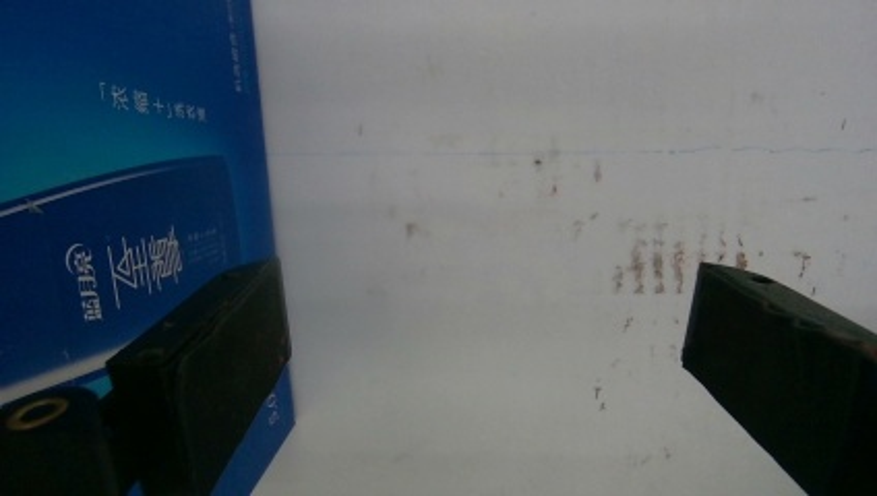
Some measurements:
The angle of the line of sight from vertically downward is 12°.
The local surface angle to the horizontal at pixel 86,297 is 89°.
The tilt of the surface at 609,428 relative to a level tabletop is 0°.
